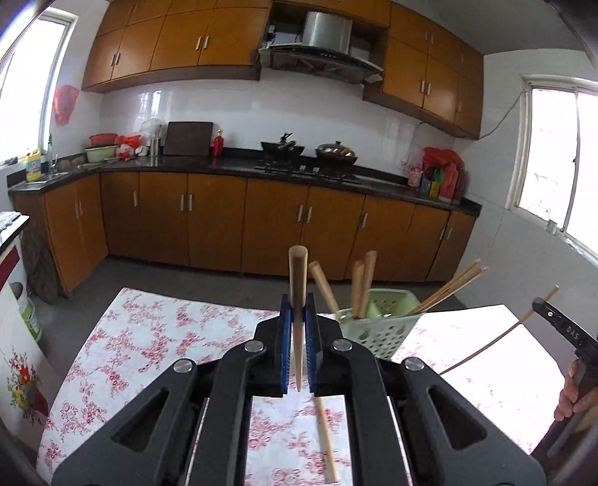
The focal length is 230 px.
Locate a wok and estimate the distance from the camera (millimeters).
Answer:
[282, 148], 1380 millimeters

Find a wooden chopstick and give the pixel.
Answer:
(297, 295)

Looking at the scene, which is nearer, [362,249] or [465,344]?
[465,344]

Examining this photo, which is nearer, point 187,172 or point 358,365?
point 358,365

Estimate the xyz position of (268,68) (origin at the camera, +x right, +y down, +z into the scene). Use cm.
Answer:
(-24.0, -140.7, 146.7)

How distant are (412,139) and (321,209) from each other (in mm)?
1258

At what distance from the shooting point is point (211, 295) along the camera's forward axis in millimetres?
1381

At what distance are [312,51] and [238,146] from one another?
3.127 ft

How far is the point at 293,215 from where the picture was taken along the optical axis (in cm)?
143.1

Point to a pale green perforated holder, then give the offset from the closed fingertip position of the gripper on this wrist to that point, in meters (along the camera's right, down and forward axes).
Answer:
[381,329], offset (0.120, 0.089, 0.170)

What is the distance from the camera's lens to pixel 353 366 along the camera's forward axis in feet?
0.219

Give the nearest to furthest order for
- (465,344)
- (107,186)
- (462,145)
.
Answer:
(465,344) → (107,186) → (462,145)

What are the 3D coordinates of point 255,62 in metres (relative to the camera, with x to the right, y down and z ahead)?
(-0.289, -1.206, 1.176)

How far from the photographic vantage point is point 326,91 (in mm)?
1593

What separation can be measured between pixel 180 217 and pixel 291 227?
28.65 inches

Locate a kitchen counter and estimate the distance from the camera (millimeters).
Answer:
(243,168), 1335 millimeters

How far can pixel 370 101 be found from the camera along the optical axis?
1630 mm

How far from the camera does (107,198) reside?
120.9 centimetres

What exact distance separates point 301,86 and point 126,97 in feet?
5.349

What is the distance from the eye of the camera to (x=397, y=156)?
6.156ft

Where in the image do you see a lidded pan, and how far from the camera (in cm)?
(336, 151), 147.0 cm

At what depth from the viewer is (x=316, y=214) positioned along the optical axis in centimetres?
144.2

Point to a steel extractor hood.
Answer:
(325, 41)
